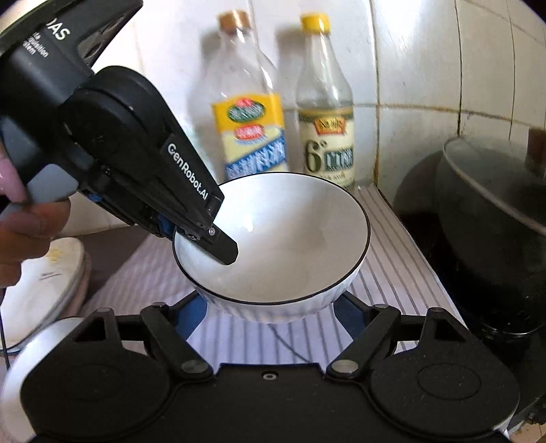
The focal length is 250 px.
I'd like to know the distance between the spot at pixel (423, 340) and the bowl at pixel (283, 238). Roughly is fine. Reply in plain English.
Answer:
About 5 inches.
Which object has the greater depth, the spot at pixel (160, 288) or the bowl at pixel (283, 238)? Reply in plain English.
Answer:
The spot at pixel (160, 288) is further.
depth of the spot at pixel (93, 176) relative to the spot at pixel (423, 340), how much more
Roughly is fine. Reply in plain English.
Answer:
Roughly 2 inches farther from the camera.
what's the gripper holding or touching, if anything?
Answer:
a white bowl with a dark rim
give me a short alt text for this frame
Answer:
Handheld gripper at a tiled kitchen counter
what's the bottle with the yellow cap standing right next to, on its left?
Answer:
a clear bottle with a yellow and blue label
